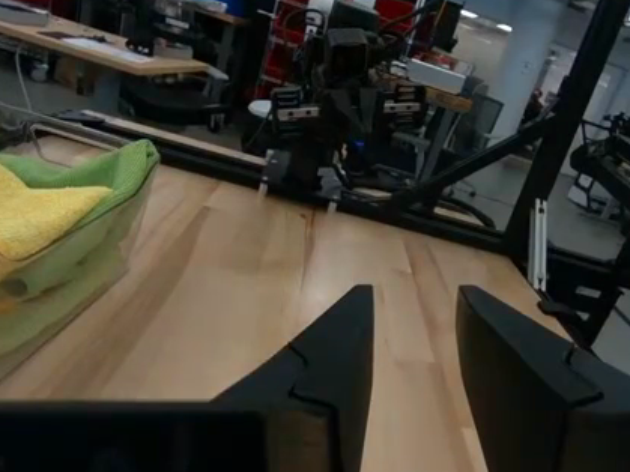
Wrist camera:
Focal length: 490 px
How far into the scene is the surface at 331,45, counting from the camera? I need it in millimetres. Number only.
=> 551
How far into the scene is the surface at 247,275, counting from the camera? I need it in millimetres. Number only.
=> 489
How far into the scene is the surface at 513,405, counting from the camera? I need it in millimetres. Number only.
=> 74
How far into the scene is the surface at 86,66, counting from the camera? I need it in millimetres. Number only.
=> 2286
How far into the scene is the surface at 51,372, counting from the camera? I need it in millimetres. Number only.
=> 325
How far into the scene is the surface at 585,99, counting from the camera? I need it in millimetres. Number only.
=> 675
